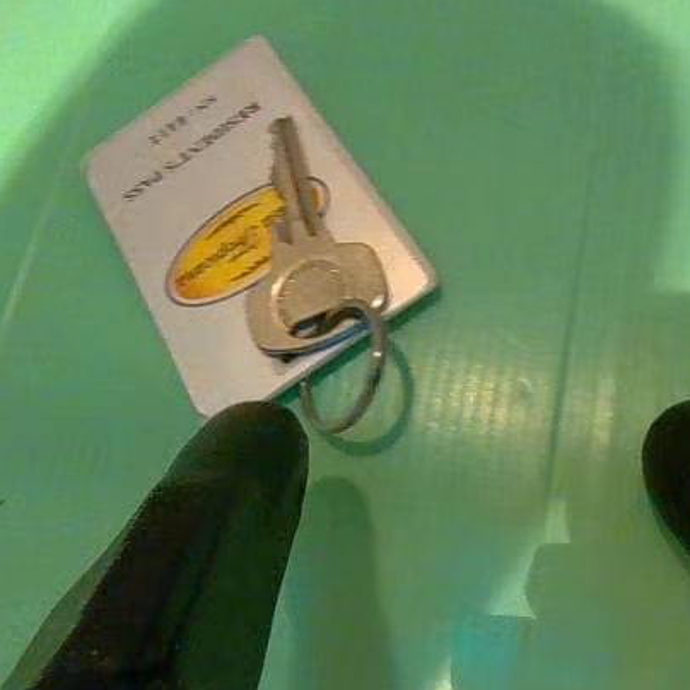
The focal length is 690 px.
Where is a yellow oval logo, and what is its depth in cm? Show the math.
Pixel: (224, 257)
Endpoints: (170, 297), (282, 213)
Apparent size = √((282 - 170)² + (297 - 213)²) = 140 px
Physical size ≈ 2.8 cm
Depth = focal length × physical size / apparent size = 690 × 2.8 / 140 = 13.8 cm
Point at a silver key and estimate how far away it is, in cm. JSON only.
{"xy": [316, 274], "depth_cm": 12.5}
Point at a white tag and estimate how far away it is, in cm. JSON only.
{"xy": [187, 197], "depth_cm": 14.2}
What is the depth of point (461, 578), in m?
0.11
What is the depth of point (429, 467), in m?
0.12
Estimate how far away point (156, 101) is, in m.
0.15
